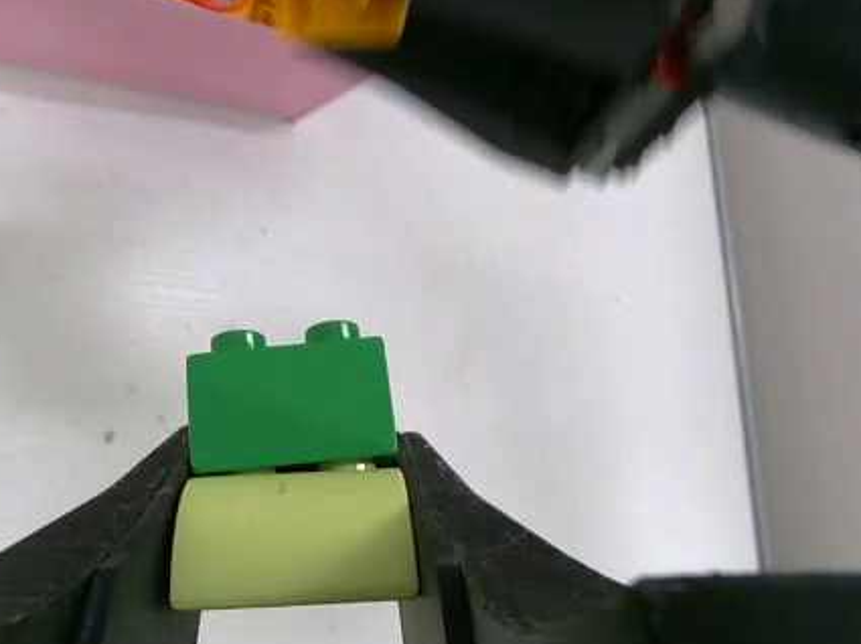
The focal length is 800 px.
Question: For my lab report, what is the width of the dark green brick at <308, 401>?
Answer: 1.9 cm

Question: I'm curious how long the dark green brick at <308, 401> is.
1. 5.0 cm
2. 3.2 cm
Answer: 2.

Question: Say the depth of the dark green brick at <308, 401>.
1. 8.8 cm
2. 12.6 cm
Answer: 2.

